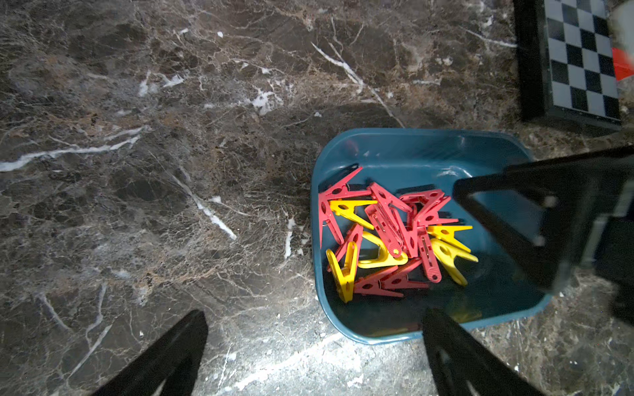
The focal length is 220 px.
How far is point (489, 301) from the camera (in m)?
0.224
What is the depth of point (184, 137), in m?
0.226
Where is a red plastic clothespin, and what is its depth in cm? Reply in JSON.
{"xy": [381, 223], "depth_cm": 24.2}
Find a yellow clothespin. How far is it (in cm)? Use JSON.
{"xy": [445, 252], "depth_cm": 25.3}
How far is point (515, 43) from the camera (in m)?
0.344
